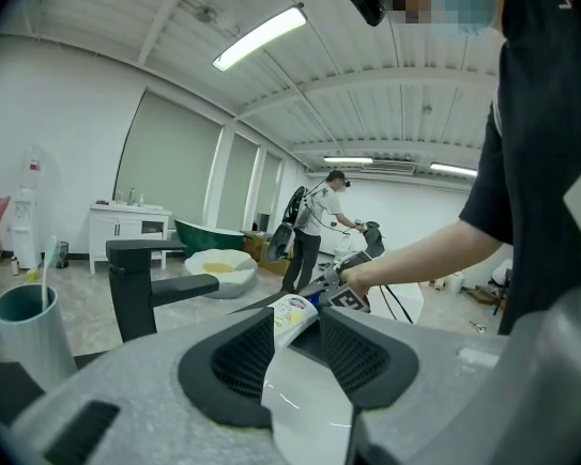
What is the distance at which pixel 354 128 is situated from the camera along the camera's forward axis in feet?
8.78

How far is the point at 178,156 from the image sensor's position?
2258mm

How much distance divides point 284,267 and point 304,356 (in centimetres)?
243.3

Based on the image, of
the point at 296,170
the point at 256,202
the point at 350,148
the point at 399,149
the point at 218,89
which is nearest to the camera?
the point at 218,89

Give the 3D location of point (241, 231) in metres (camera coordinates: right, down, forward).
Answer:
(-1.030, -0.021, 3.319)

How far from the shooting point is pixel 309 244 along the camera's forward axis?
1781 mm

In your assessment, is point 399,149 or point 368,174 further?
point 368,174

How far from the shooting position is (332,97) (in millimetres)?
1979

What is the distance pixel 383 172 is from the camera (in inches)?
146.70

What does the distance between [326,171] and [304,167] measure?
72.8 centimetres

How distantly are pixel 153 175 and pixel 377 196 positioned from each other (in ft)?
16.88

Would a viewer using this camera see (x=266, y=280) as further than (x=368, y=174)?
No

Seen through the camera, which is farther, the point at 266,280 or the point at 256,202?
the point at 256,202

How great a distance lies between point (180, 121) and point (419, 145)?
4326mm

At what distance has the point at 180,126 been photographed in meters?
2.13

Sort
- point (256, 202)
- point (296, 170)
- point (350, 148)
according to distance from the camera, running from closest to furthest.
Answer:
point (350, 148), point (256, 202), point (296, 170)

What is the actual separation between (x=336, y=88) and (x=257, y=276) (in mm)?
2882

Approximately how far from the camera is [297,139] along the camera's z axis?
3.68m

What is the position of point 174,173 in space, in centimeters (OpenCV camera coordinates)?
(-192.4, -96.4, 229.2)

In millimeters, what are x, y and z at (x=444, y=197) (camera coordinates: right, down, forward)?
(4103, -938, 3225)

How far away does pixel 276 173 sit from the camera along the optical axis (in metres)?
4.28

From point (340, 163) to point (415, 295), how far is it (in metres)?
4.27

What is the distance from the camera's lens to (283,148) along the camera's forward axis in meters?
3.80
